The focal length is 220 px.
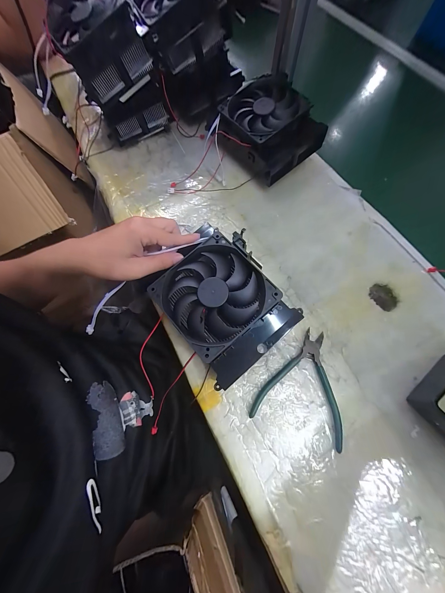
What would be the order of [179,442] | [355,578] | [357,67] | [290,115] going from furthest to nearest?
1. [357,67]
2. [179,442]
3. [290,115]
4. [355,578]

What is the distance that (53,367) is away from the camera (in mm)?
218

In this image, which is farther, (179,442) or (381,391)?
(179,442)

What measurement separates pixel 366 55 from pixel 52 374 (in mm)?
996

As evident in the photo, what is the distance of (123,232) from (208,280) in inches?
4.29

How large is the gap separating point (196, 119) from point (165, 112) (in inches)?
3.21

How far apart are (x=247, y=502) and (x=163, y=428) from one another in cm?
21.8

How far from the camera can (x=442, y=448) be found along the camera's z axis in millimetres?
274

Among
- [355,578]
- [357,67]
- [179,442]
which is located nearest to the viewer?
[355,578]

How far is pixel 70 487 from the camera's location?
0.168 metres

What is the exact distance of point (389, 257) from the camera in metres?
0.364

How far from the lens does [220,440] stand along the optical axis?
0.287 meters

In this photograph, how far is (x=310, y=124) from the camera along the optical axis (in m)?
0.374

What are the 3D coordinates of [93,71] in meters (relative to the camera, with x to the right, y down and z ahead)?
(-0.209, -0.366, 0.356)

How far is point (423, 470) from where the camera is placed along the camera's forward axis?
0.883 feet

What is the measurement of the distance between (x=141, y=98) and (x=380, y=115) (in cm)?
59.8

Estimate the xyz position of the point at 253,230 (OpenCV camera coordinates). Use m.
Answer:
(0.056, -0.119, 0.397)

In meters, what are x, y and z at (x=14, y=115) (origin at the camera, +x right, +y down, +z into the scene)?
(-0.430, -0.375, 0.455)

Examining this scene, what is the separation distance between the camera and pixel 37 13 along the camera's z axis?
0.522 m

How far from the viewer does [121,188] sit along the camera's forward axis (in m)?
0.434

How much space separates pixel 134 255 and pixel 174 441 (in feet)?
1.211

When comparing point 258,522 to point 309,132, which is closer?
point 258,522

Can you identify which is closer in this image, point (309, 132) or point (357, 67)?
point (309, 132)
